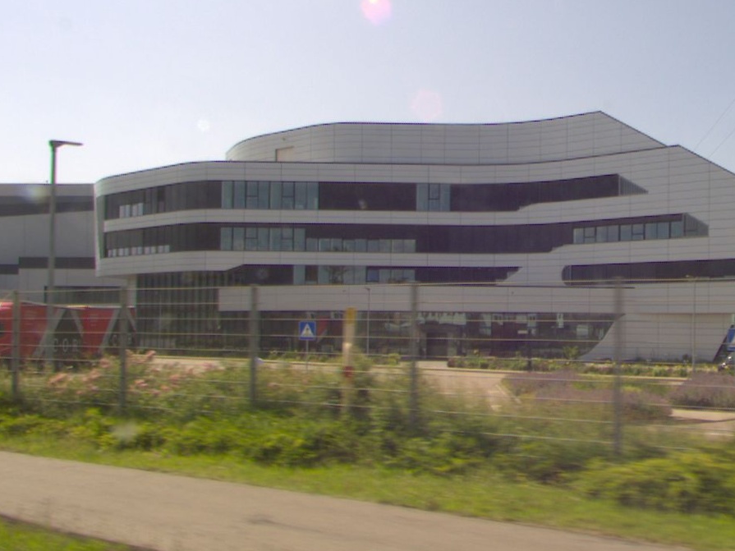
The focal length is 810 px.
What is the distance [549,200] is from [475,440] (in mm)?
71595

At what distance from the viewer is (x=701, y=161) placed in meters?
66.4

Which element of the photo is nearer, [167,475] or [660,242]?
[167,475]

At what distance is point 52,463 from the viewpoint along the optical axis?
987cm

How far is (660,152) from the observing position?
69.2m

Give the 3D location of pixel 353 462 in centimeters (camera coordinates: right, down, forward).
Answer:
(-13, 197, 895)

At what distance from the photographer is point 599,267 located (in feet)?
240

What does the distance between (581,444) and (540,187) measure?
72264mm

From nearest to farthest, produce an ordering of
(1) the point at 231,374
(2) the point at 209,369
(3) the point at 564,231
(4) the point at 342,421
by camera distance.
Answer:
(4) the point at 342,421, (1) the point at 231,374, (2) the point at 209,369, (3) the point at 564,231

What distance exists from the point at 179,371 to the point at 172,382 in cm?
115

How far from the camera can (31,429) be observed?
1277 cm

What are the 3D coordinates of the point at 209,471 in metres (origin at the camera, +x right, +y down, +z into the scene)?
(-1.63, 2.01, 9.02)

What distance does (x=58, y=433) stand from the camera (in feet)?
41.2

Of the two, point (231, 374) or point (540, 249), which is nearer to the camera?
point (231, 374)

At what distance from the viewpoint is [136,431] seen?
440 inches

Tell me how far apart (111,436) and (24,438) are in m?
1.68

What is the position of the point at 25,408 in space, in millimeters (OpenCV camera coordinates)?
(-5166, 2006, 13739)

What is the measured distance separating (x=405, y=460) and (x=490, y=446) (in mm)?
936

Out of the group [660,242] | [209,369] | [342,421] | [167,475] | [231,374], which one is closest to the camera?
[167,475]

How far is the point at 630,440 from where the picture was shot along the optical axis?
831 centimetres

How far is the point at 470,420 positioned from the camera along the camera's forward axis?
8986mm

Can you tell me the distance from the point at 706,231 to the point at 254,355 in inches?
2476

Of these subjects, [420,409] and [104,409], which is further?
[104,409]
